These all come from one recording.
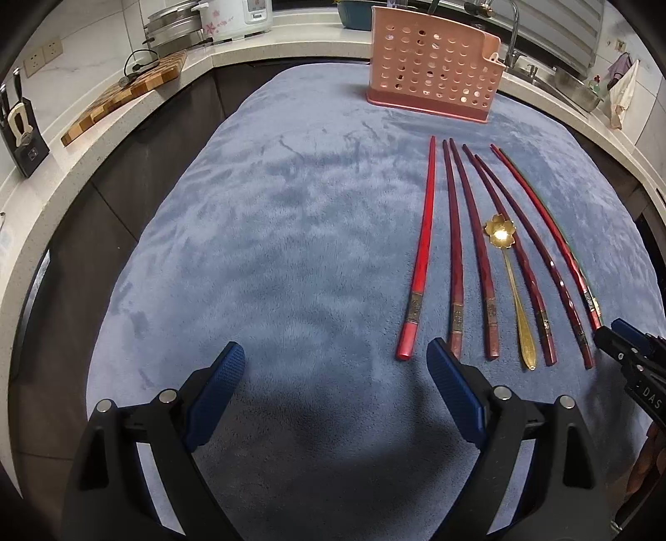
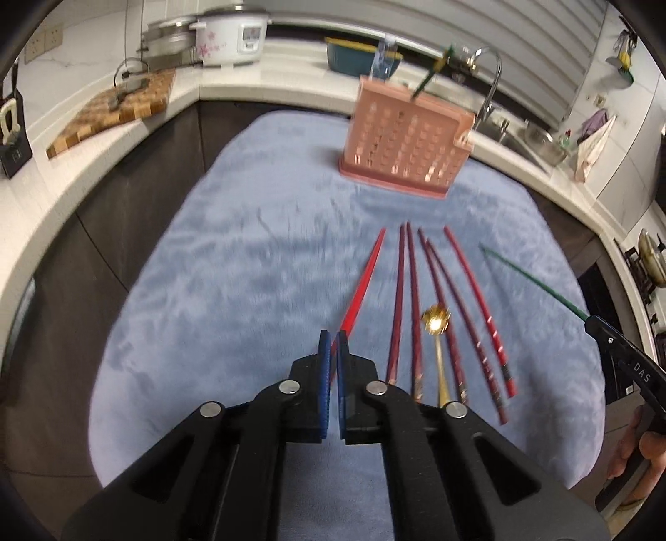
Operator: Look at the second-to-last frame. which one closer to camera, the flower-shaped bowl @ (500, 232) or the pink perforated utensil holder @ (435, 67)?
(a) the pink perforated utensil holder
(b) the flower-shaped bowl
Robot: b
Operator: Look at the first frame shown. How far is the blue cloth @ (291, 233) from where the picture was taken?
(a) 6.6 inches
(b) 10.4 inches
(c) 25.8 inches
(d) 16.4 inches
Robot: a
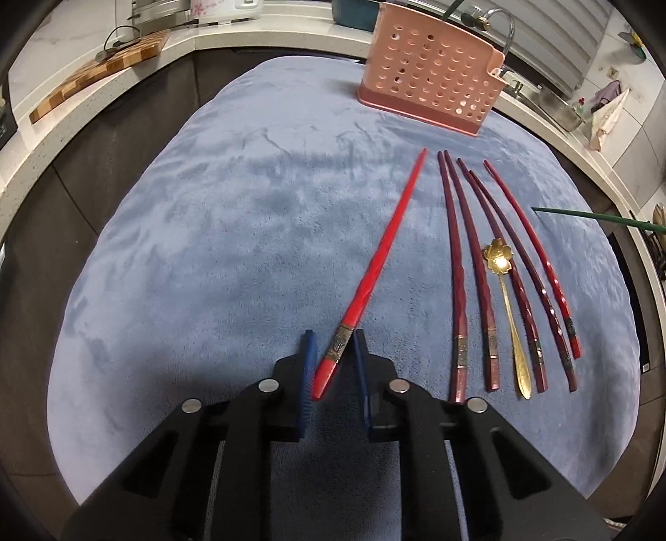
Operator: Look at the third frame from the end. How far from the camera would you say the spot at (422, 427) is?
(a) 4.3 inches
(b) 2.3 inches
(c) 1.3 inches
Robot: a
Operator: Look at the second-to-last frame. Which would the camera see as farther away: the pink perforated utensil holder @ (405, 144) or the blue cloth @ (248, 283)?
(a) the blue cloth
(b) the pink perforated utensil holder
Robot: b
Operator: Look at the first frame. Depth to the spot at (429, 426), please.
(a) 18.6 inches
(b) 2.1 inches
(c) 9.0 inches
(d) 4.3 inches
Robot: d
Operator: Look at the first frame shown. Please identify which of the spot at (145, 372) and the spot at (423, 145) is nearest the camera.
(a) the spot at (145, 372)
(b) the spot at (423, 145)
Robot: a
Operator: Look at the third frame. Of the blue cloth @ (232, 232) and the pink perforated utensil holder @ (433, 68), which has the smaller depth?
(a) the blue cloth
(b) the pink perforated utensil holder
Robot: a
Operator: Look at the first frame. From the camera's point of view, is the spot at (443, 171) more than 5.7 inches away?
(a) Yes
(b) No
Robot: a
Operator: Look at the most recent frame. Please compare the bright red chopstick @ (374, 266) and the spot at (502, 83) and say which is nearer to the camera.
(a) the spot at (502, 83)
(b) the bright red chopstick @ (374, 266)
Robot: b
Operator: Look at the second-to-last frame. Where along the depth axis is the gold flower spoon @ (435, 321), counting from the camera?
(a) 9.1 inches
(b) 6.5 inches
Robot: a
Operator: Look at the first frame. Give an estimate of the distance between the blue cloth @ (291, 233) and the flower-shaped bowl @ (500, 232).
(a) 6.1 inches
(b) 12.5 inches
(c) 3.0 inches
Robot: a
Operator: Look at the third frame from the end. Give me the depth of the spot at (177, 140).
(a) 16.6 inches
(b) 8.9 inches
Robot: a
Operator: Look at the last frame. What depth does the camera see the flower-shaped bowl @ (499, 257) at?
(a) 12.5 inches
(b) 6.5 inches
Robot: b
